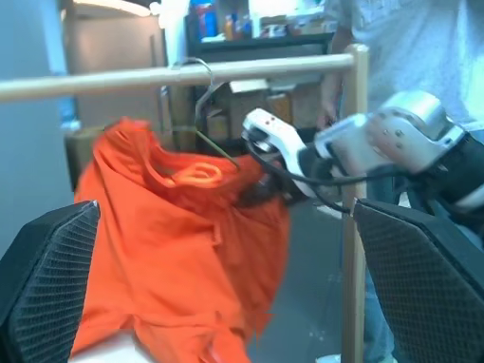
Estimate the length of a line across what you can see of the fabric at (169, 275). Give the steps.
Actual span ≈ 24.7 cm
Edges: (152, 356), (196, 155)
Span in the image = √((196 − 152)² + (356 − 155)²) = 206 px
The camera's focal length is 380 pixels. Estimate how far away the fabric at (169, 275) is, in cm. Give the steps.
Depth = focal length × actual span / span in the image = 380 × 24.7 / 206 = 45.6 cm
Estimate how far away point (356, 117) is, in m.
0.359
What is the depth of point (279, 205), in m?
0.466
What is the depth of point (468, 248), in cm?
6.8
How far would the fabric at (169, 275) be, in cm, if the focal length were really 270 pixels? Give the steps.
Depth = focal length × actual span / span in the image = 270 × 24.7 / 206 = 32.4 cm
